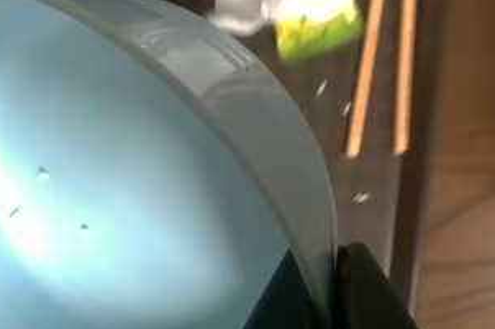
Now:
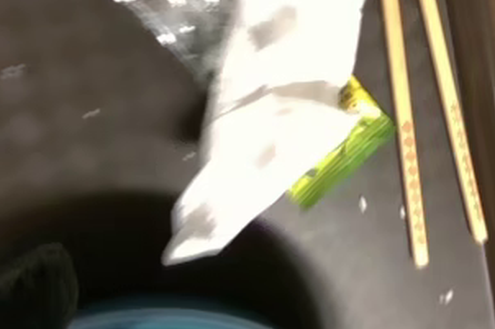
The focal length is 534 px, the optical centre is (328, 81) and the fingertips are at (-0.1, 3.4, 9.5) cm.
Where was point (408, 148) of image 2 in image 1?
[369, 53]
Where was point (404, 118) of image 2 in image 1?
[372, 26]
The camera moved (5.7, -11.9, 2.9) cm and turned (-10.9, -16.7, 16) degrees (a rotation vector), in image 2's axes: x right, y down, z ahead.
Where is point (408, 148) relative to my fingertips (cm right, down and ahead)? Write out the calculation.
Match in image 1: (369, 53)
Lens distortion: small
With the camera's turn undone = (369, 53) rotated by (10.9, 16.7, -16) degrees = (511, -91)
Parallax in y = -91 - 148 = -239 px
Pixels from centre = -91 - 81 = -172 px
Depth = (focal length * move down - pixels from centre * move ahead) / parallax = (534 * (-11.9) - (-172) * 2.9) / (-239) = (-6354.6 - (-498.8)) / (-239) = -5855.8 / (-239) = 24.5 cm
Right of the camera = (x - centre x) * depth / focal length = (408 - 328) * 24.5 / 534 = 3.7 cm
Down from the camera = (y - centre y) * depth / focal length = (148 - 81) * 24.5 / 534 = 3.1 cm
Offset = (right, down, depth) - fingertips = (3.7, 3.1, 24.5) - (-0.1, 3.4, 9.5) = (3.8, -0.3, 15.0) cm
Would the fingertips close on that exact spot? no
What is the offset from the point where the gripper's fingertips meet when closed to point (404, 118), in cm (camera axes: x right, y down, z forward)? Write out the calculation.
Match in image 1: (372, 26)
Lens distortion: small
With the camera's turn undone = (372, 26) rotated by (10.9, 16.7, -16) degrees = (507, -121)
Parallax in y = -121 - 118 = -239 px
Pixels from centre = -121 - 81 = -202 px
Depth = (focal length * move down - pixels from centre * move ahead) / parallax = (534 * (-11.9) - (-202) * 2.9) / (-239) = (-6354.6 - (-585.8)) / (-239) = -5768.8 / (-239) = 24.1 cm
Right of the camera = (x - centre x) * depth / focal length = (404 - 328) * 24.1 / 534 = 3.4 cm
Down from the camera = (y - centre y) * depth / focal length = (118 - 81) * 24.1 / 534 = 1.7 cm
Offset = (right, down, depth) - fingertips = (3.4, 1.7, 24.1) - (-0.1, 3.4, 9.5) = (3.5, -1.7, 14.6) cm
Would the fingertips close on that exact spot? no
